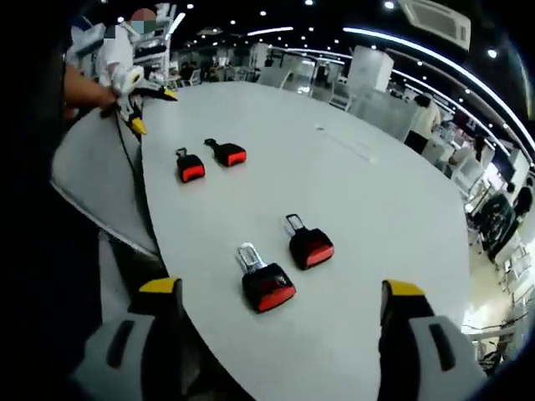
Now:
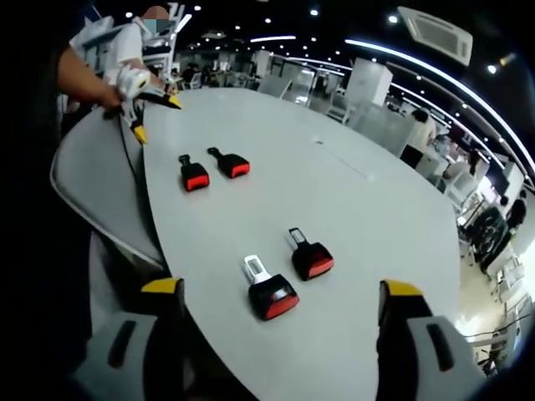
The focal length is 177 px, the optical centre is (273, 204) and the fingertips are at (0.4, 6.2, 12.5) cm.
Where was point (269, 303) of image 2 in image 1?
[264, 294]
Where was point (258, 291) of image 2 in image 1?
[252, 281]
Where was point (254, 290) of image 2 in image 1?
[248, 280]
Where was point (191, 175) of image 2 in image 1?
[187, 166]
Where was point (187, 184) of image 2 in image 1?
[183, 175]
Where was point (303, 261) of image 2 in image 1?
[301, 249]
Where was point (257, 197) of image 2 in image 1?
[254, 185]
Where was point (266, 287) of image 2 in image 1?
[260, 277]
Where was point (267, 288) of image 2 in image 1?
[262, 278]
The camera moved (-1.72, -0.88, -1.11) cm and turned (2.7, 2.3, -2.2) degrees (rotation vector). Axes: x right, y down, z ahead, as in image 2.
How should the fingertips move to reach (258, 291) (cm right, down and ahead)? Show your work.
Same point in image 1: (252, 281)
Lens distortion: small
With the camera's turn undone = (252, 281) rotated by (-2.7, -2.3, 2.2) degrees = (241, 291)
Shift in x = 241 - 258 = -17 px
Pixels from centre = 241 - 273 = -32 px
Depth = (focal length × move right - pixels from centre × move ahead) / shift = (177 × (-1.72) - (-32) × (-1.11)) / (-17) = (-304.44 - 35.52) / (-17) = -339.96 / (-17) = 20.0 cm
Right of the camera ≈ -1.8 cm
Down from the camera ≈ 10.7 cm
Offset = (right, down, depth) - fingertips = (-1.8, 10.7, 20.0) - (0.4, 6.2, 12.5) = (-2.2, 4.5, 7.5) cm
Between the fingers? no
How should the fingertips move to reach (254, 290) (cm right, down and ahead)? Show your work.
Same point in image 1: (248, 280)
Lens distortion: small
With the camera's turn undone = (248, 280) rotated by (-2.7, -2.3, 2.2) degrees = (237, 289)
Shift in x = 237 - 254 = -17 px
Pixels from centre = 237 - 273 = -36 px
Depth = (focal length × move right - pixels from centre × move ahead) / shift = (177 × (-1.72) - (-36) × (-1.11)) / (-17) = (-304.44 - 39.96) / (-17) = -344.4 / (-17) = 20.3 cm
Right of the camera ≈ -2.4 cm
Down from the camera ≈ 10.8 cm
Offset = (right, down, depth) - fingertips = (-2.4, 10.8, 20.3) - (0.4, 6.2, 12.5) = (-2.8, 4.6, 7.8) cm
Between the fingers? no
